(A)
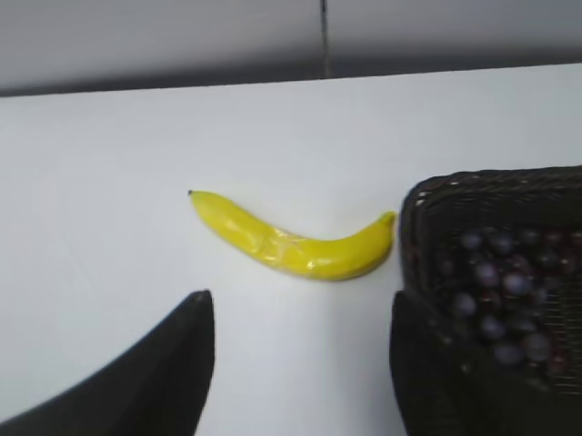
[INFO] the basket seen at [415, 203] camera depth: 329 mm.
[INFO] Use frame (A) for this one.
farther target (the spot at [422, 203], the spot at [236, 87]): The spot at [236, 87].
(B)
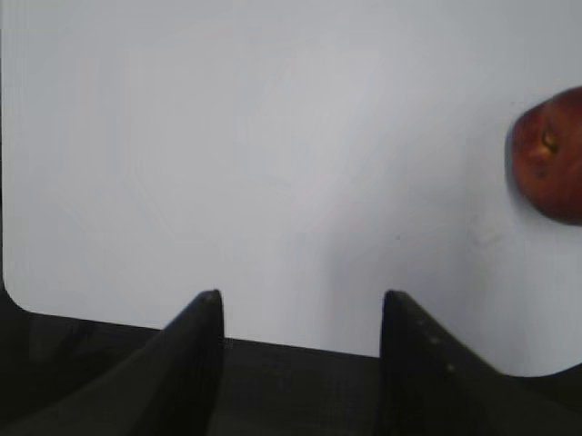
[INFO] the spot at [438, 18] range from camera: 284 mm.
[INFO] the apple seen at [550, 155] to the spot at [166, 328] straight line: 214 mm.
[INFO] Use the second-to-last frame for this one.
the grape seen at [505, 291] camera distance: 368 mm.
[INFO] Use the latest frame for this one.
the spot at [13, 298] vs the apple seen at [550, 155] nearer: The apple seen at [550, 155].
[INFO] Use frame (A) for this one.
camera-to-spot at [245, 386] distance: 395 mm.
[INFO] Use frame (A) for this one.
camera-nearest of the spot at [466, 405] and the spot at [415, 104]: The spot at [466, 405].
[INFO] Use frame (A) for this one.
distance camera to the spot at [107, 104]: 474 mm.
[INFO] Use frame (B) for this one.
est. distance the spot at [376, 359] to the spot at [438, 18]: 227 mm.
